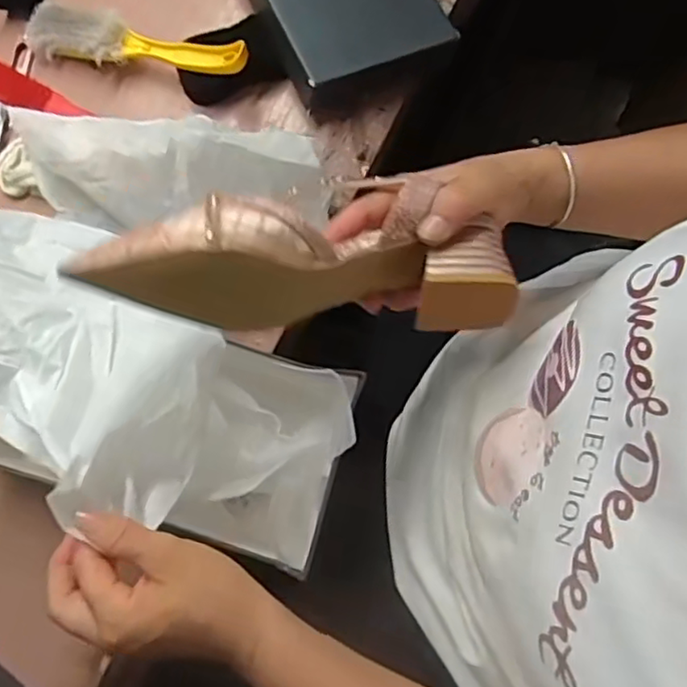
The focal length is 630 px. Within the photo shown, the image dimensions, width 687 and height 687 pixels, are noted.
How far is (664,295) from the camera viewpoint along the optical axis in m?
0.299

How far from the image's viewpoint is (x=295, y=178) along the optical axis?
0.508 m

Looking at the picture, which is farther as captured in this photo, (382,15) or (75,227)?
(382,15)

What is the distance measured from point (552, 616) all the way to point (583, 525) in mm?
40

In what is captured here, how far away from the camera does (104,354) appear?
42.1cm

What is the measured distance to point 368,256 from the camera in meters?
0.354

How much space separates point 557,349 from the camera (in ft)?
1.161

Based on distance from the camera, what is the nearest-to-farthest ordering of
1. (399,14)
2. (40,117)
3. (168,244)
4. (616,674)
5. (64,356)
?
(616,674) → (168,244) → (64,356) → (40,117) → (399,14)

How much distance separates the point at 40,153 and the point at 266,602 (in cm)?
40.8

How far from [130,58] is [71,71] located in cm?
7.3

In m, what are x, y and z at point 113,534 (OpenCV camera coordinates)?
(-0.133, 0.108, 0.367)

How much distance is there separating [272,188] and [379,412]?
0.692 feet

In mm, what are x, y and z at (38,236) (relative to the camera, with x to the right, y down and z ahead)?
(-239, -84, 472)

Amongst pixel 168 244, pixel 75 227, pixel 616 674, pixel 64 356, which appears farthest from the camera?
pixel 75 227

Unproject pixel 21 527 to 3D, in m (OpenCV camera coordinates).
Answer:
(-0.296, 0.166, 0.577)

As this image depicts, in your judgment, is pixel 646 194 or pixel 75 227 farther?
pixel 75 227

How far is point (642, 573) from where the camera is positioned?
26.3 centimetres

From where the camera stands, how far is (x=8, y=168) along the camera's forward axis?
1.865 ft

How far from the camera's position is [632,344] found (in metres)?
0.302

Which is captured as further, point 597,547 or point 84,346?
point 84,346

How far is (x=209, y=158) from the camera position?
1.605ft

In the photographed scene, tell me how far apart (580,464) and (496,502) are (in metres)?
0.068

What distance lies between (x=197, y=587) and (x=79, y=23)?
1.709 ft
